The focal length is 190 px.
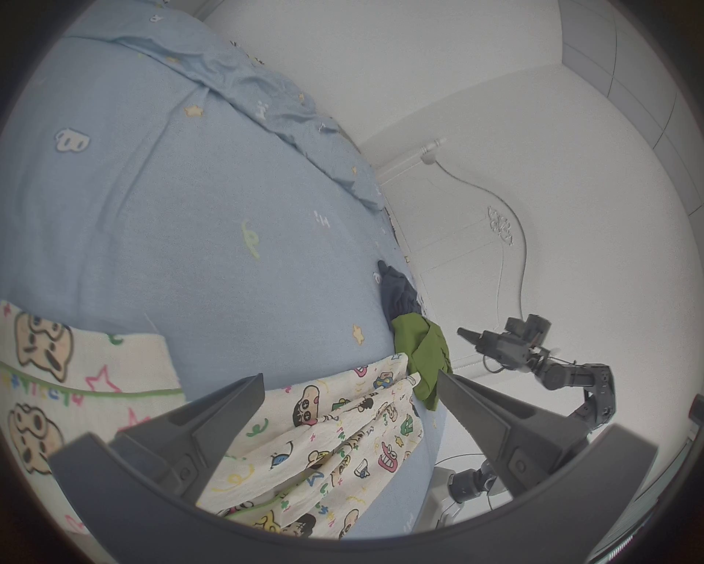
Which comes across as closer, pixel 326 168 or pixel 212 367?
pixel 212 367

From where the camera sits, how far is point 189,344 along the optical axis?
0.12 metres

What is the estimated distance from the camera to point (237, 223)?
199 millimetres

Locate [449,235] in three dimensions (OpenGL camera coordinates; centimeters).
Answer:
(52.9, 25.7, -95.2)

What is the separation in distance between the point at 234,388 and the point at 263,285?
147 mm

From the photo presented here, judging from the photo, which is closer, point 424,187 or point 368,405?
point 368,405

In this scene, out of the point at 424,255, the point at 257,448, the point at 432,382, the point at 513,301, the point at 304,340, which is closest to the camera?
the point at 257,448

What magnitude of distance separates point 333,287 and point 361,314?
8.9cm

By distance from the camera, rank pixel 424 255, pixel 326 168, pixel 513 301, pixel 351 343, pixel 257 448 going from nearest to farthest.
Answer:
pixel 257 448
pixel 351 343
pixel 326 168
pixel 513 301
pixel 424 255

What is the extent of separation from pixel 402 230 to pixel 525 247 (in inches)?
27.11

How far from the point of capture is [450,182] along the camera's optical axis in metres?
0.97

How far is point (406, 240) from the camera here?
3.554 feet

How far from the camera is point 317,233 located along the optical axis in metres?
0.35

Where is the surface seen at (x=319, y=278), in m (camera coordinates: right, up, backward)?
(-0.052, 0.006, -0.299)

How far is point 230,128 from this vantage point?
23.4cm

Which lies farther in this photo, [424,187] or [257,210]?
[424,187]

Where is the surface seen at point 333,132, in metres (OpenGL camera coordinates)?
(-0.066, 0.534, -0.569)

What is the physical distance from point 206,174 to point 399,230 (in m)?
1.06

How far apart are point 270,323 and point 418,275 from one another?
947mm

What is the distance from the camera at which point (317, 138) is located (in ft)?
1.49

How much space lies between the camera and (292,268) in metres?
0.25

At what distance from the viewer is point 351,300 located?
1.166 ft

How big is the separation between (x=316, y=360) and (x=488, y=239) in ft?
3.34
